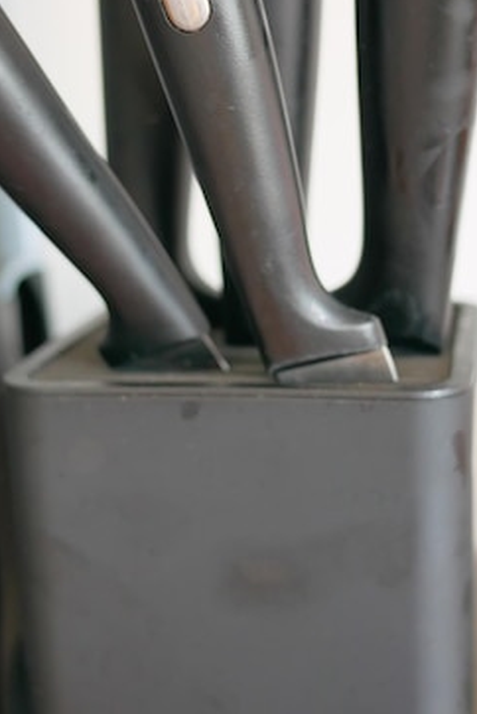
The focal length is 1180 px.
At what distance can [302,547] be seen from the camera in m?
0.27

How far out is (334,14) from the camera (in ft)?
1.35

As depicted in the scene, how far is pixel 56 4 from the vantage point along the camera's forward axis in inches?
17.4

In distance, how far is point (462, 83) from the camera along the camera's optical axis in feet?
0.85

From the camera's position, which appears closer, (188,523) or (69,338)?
(188,523)

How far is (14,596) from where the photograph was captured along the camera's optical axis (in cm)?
39

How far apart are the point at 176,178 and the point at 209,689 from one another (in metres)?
0.13

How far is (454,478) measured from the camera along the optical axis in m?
0.26

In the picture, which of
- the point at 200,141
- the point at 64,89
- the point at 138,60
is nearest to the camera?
the point at 200,141

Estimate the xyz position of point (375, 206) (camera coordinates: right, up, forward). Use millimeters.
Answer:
(33, 36, 283)

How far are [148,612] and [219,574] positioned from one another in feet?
0.07

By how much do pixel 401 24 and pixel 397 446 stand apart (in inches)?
3.6

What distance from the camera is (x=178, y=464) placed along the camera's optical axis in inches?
10.4

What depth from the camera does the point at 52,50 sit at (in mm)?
447

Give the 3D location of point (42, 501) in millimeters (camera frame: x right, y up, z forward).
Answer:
(-45, -33, 273)

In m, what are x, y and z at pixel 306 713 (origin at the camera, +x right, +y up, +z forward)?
(0.02, -0.08, 0.28)

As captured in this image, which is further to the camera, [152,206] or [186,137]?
[152,206]

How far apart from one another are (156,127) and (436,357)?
93 millimetres

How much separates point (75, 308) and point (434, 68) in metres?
0.25

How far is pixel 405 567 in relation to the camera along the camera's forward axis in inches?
10.3

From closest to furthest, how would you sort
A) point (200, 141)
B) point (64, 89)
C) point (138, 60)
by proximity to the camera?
point (200, 141) → point (138, 60) → point (64, 89)

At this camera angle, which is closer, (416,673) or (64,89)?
(416,673)

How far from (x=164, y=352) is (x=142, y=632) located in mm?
66
